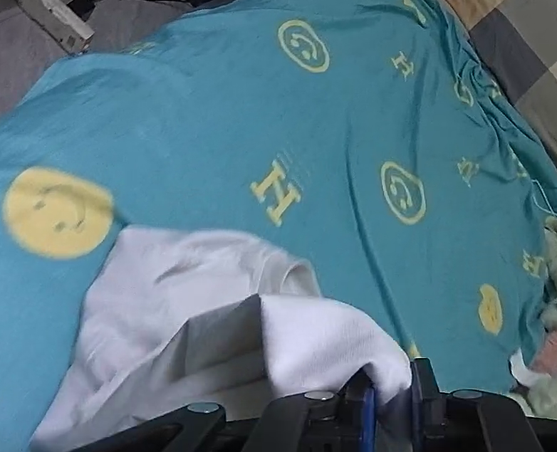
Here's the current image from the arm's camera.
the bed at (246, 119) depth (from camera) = 493 mm.
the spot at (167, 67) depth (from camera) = 464 mm.
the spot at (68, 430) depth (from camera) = 247 mm.
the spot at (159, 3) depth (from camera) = 1072 mm.
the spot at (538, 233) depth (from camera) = 822 mm.
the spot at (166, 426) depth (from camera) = 91 mm.
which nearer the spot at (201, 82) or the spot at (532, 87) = The spot at (201, 82).
